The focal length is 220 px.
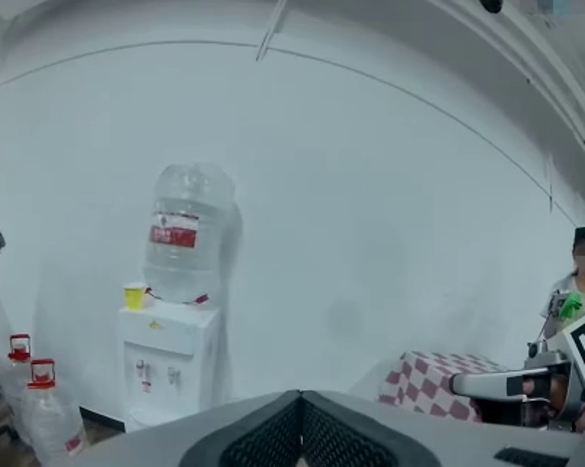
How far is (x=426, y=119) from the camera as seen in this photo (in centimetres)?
110.6

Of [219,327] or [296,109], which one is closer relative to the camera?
[219,327]

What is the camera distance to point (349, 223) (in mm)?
967

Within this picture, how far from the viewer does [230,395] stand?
0.800 metres

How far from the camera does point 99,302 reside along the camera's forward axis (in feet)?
2.563

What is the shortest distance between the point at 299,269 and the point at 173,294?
0.501 metres

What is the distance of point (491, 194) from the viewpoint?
1130mm

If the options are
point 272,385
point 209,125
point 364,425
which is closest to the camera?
point 364,425

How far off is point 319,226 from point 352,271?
0.814 feet

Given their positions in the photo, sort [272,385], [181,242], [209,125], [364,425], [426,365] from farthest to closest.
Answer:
[209,125]
[272,385]
[426,365]
[181,242]
[364,425]

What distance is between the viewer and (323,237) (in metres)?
0.944

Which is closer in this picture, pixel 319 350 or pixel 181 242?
pixel 181 242

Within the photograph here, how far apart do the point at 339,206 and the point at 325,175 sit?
0.149 m

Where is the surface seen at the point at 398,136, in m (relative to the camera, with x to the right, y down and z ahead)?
(0.533, -0.517, 1.061)

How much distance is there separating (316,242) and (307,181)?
0.267 m

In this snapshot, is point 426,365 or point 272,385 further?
point 272,385

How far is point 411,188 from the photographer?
1035 mm

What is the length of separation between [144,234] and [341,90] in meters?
1.139

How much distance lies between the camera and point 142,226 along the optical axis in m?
0.852

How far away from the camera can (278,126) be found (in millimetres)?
979

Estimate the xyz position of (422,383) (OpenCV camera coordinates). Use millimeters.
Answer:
(553, 603, 685)

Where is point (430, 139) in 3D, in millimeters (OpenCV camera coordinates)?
(744, -551, 1093)

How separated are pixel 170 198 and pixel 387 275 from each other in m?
0.934
